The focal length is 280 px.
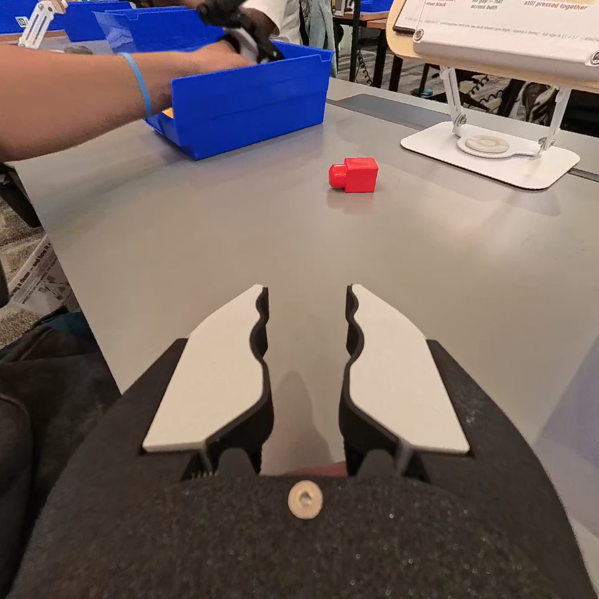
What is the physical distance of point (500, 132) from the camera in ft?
1.561

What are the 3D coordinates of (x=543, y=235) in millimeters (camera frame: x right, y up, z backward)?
(262, 68, -290)

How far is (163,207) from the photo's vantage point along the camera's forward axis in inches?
13.90

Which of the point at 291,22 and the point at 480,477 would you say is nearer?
the point at 480,477

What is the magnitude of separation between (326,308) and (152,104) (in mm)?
377

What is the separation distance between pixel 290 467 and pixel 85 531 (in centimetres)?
12.5

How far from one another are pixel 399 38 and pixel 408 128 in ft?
0.514

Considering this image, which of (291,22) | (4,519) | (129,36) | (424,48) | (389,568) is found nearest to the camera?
(389,568)

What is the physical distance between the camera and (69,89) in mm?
331

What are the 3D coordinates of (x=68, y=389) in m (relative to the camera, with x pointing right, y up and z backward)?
(-0.237, -0.093, -0.290)

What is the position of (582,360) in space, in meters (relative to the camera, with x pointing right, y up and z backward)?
(0.205, -0.045, -0.191)

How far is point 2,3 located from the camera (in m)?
1.255

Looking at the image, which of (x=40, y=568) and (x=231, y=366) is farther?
(x=231, y=366)

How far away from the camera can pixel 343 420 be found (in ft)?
0.242

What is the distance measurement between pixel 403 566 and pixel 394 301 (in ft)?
0.694

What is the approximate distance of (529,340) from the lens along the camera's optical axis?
0.203 m

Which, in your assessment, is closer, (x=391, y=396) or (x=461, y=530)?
(x=461, y=530)

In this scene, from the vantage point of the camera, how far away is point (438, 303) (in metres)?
0.233

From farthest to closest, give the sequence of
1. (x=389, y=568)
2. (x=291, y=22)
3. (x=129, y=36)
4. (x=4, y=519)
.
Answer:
(x=291, y=22), (x=129, y=36), (x=4, y=519), (x=389, y=568)

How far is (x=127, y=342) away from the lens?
8.63 inches

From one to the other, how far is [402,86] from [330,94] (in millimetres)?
3402

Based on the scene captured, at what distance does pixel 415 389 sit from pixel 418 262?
0.728 feet

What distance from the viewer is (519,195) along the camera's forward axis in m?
0.346
